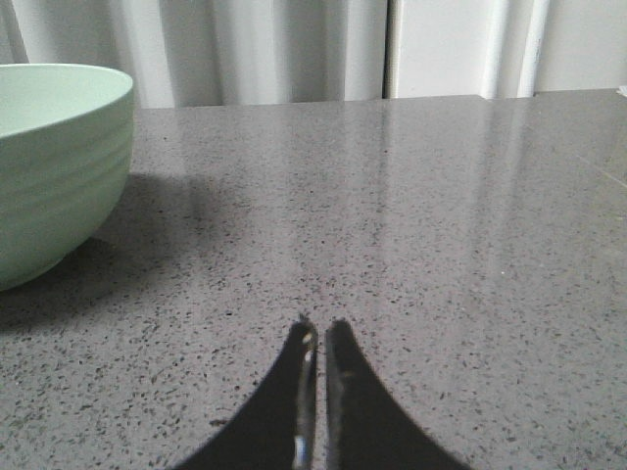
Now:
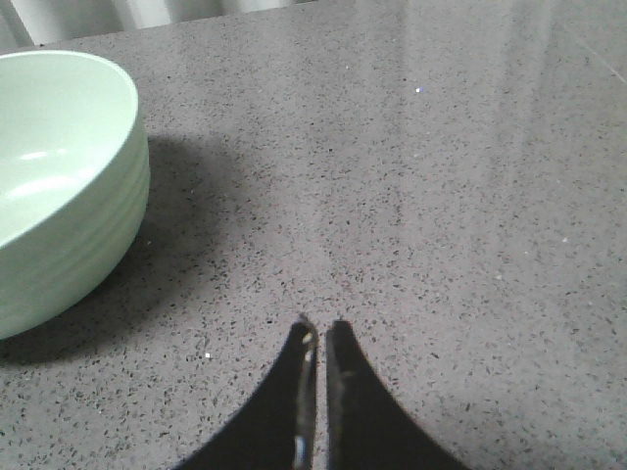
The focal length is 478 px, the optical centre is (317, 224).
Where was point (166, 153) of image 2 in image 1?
[149, 185]
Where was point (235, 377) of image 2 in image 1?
[182, 359]
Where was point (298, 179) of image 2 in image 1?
[276, 209]
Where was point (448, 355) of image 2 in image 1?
[421, 350]
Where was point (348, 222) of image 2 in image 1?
[323, 242]
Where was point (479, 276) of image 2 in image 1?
[455, 288]
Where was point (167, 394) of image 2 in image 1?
[99, 370]
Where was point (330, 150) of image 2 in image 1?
[311, 191]
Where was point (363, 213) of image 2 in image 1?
[339, 236]
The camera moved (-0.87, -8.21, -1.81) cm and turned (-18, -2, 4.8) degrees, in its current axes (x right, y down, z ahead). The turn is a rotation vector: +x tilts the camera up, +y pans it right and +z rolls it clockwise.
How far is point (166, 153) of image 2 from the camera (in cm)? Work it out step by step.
In image 1: (149, 185)
Lens distortion: small
Without the rotation = (149, 185) rotated by (18, 2, -4.8) degrees = (147, 41)
Shift in y = 41 - 153 = -112 px
Pixels from centre = 41 - 224 = -183 px
Depth = (focal length × move down - pixels from centre × move ahead) / shift = (478 × (-8.21) - (-183) × (-1.81)) / (-112) = (-3924.38 - 331.23) / (-112) = -4255.61 / (-112) = 38.0 cm
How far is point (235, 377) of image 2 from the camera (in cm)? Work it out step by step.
In image 1: (182, 359)
Lens distortion: small
Without the rotation = (182, 359) rotated by (18, 2, -4.8) degrees = (210, 215)
Shift in y = 215 - 377 = -162 px
Pixels from centre = 215 - 224 = -9 px
Depth = (focal length × move down - pixels from centre × move ahead) / shift = (478 × (-8.21) - (-9) × (-1.81)) / (-162) = (-3924.38 - 16.29) / (-162) = -3940.67 / (-162) = 24.3 cm
